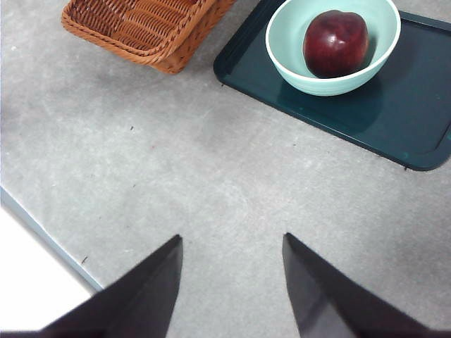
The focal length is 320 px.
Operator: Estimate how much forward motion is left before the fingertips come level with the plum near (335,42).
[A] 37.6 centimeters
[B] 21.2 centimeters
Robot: [B] 21.2 centimeters
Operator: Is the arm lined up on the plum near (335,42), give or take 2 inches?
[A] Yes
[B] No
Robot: [B] No
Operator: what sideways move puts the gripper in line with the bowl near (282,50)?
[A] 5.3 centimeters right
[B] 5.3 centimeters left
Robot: [A] 5.3 centimeters right
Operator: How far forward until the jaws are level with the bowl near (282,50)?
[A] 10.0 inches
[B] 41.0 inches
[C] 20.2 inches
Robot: [A] 10.0 inches
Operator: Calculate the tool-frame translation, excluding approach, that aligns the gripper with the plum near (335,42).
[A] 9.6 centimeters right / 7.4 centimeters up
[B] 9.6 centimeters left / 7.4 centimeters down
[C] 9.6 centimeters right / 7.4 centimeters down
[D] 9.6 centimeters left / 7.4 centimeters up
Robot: [A] 9.6 centimeters right / 7.4 centimeters up
